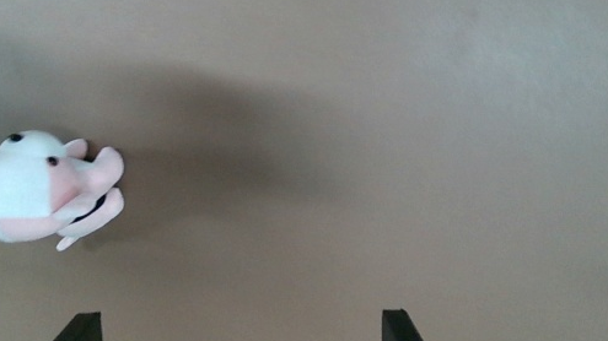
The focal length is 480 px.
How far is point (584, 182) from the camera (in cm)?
50.8
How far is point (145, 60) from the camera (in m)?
0.58
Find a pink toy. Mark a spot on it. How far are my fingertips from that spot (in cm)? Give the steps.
Where the fingertips would meet: at (243, 318), depth ~ 16.4 cm
Pink toy: at (35, 189), depth ~ 47.1 cm
Ahead = object depth - fingertip depth = 47.1 - 16.4 = 30.7 cm
Right of the fingertips ~ -22.8 cm
Down from the fingertips ~ -1.6 cm
Straight-line distance = sqrt(ahead**2 + right**2 + down**2) = sqrt(30.7**2 + (-22.8)**2 + (-1.6)**2) = 38.3 cm
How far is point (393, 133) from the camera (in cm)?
53.9
